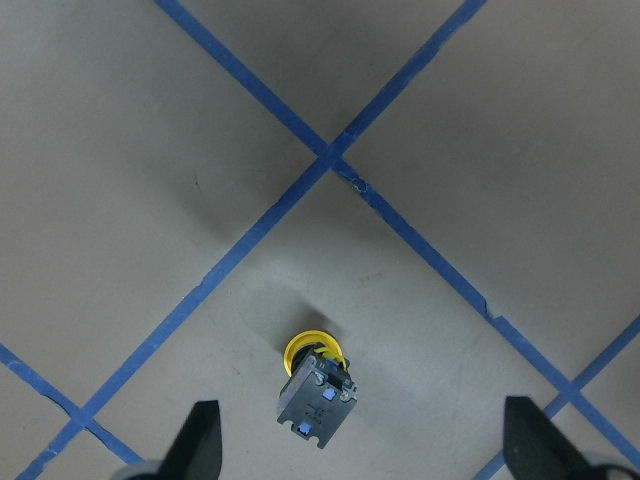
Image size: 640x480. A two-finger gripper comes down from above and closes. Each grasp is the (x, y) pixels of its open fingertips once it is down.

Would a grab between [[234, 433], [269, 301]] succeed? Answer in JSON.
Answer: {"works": false, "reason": "misses"}

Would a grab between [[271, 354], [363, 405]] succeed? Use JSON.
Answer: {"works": true}

